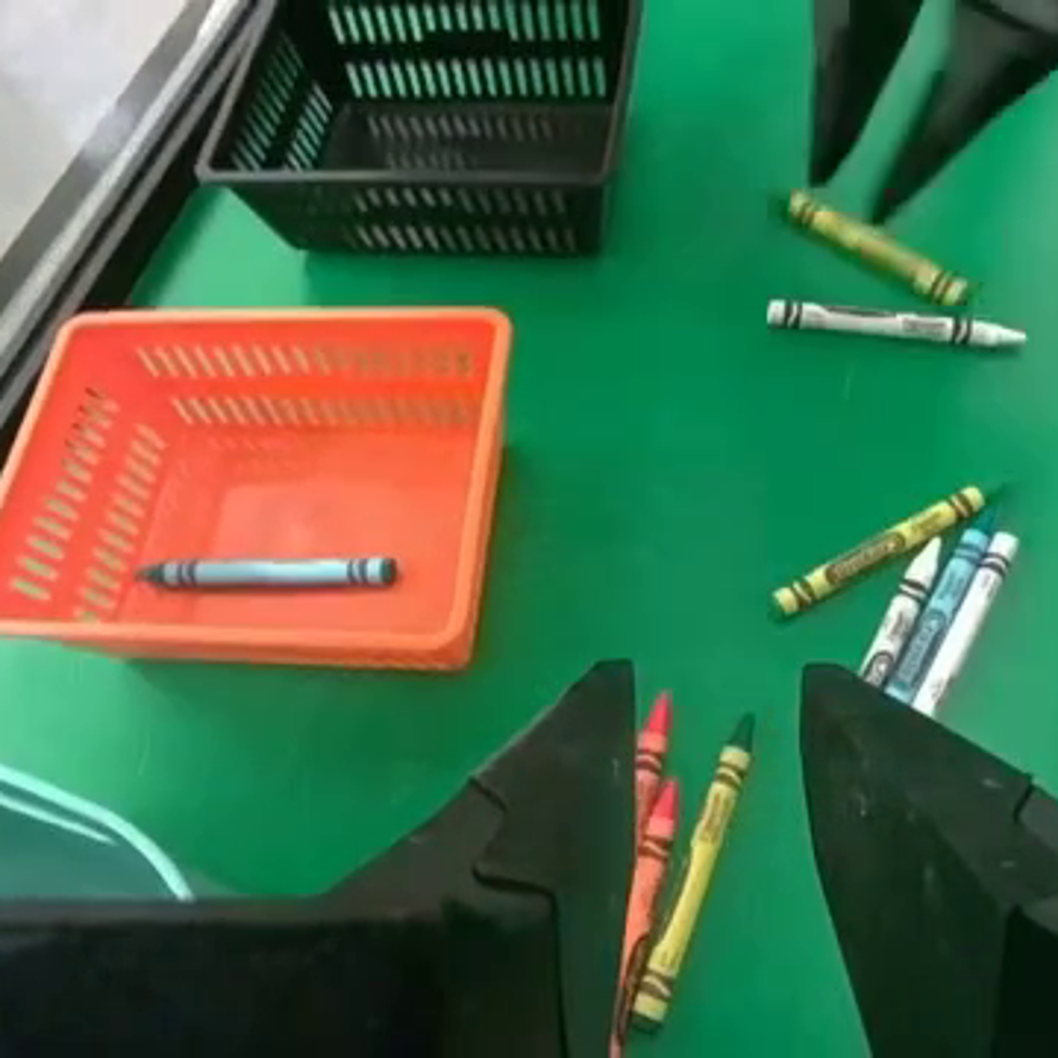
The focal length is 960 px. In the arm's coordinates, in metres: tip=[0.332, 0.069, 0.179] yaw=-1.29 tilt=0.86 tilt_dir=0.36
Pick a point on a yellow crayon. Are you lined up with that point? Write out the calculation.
Yellow crayon: pixel (703, 862)
Going straight down, the gripper lands at: (733, 920)
Error right in the image ~ -0.007 m
Error up in the image ~ 0.015 m
Image right, in the arm's axes = (cos(yaw), sin(yaw)) = (cos(-1.29), sin(-1.29)) = (0.277, -0.961)
Image up, in the arm's axes = (-sin(yaw), cos(yaw)) = (0.961, 0.277)
Move = error right * image right + error up * image up = -0.007 * (0.277, -0.961) + 0.015 * (0.961, 0.277) = (0.012, 0.011) m
New position = tip + move = (0.332, 0.069) + (0.012, 0.011) = (0.344, 0.080) m
Distance to move = sqrt(0.012**2 + 0.011**2) = 0.016 m
Lined up (within 0.02 m)? 0.016 < 0.02, so yes
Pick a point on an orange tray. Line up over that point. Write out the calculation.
Orange tray: pixel (421, 351)
Going straight down, the gripper lands at: (733, 920)
Error right in the image ~ -0.094 m
Error up in the image ~ 0.170 m
Image right, in the arm's axes = (cos(yaw), sin(yaw)) = (cos(-1.29), sin(-1.29)) = (0.277, -0.961)
Image up, in the arm's axes = (-sin(yaw), cos(yaw)) = (0.961, 0.277)
Move = error right * image right + error up * image up = -0.094 * (0.277, -0.961) + 0.170 * (0.961, 0.277) = (0.137, 0.137) m
New position = tip + move = (0.332, 0.069) + (0.137, 0.137) = (0.469, 0.206) m
Distance to move = sqrt(0.137**2 + 0.137**2) = 0.194 m
Lined up before the move (within 0.02 m)? 0.194 >= 0.02, so no
